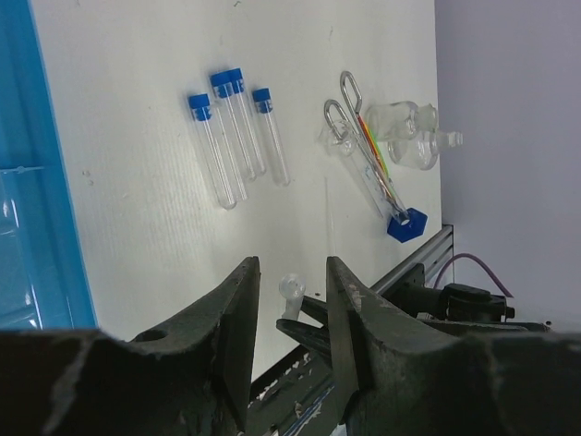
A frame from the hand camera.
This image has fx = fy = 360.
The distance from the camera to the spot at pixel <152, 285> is 0.231 meters.
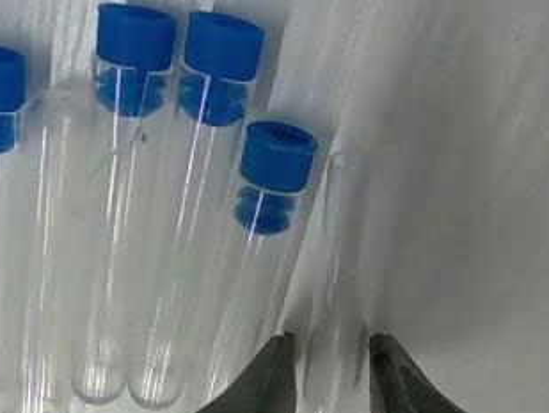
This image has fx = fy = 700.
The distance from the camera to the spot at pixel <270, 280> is 0.144 meters.
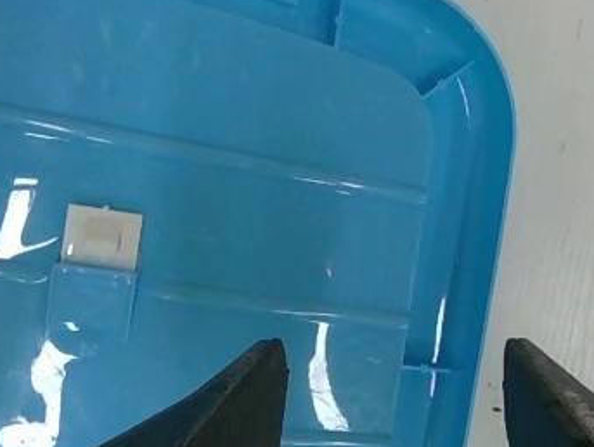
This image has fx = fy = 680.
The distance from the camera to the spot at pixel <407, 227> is 0.220 meters.
